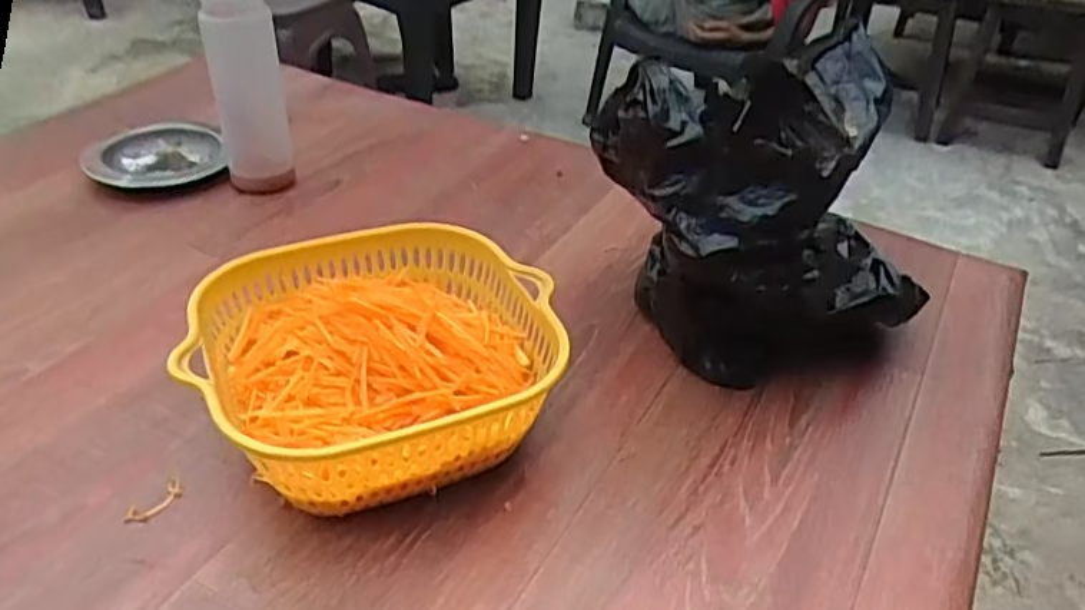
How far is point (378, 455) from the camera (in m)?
0.400
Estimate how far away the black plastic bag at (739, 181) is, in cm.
48.8
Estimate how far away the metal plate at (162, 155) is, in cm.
71.3
